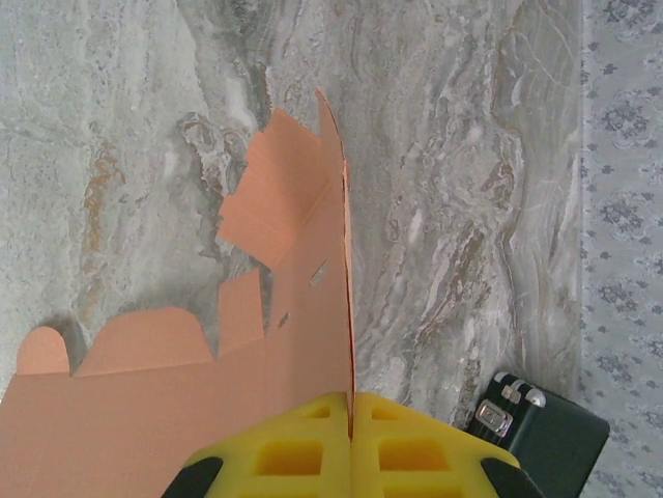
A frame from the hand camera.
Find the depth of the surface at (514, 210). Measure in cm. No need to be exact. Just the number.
45
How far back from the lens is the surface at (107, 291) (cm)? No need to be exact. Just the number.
28
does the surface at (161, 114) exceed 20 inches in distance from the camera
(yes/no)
no
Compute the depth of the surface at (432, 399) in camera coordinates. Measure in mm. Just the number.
460
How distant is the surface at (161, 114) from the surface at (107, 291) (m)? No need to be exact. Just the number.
0.13
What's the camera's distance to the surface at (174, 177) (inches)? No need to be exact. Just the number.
11
